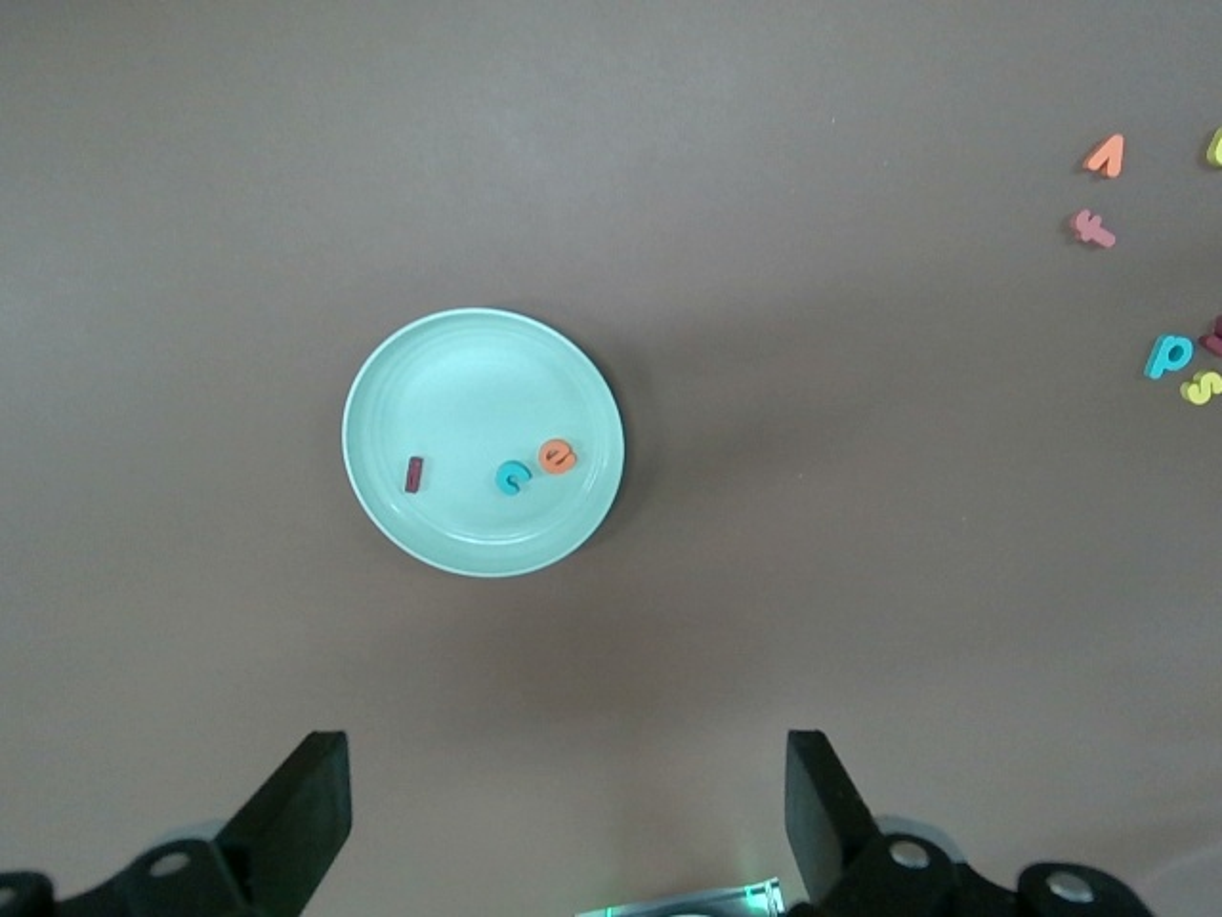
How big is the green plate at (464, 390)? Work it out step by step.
True size ≈ 19.6 cm
Opposite edges: (342, 442), (623, 442)
Size in pixels = 623 - 342 = 281 px
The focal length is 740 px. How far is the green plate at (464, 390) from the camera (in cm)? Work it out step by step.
Distance from the camera = focal length × true size / size in pixels = 740 × 19.6 / 281 = 51.6 cm
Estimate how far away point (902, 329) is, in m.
0.521
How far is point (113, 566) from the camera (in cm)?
57.0
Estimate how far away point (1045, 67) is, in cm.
47.0
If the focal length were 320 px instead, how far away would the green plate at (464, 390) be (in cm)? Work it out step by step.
Distance from the camera = focal length × true size / size in pixels = 320 × 19.6 / 281 = 22.3 cm
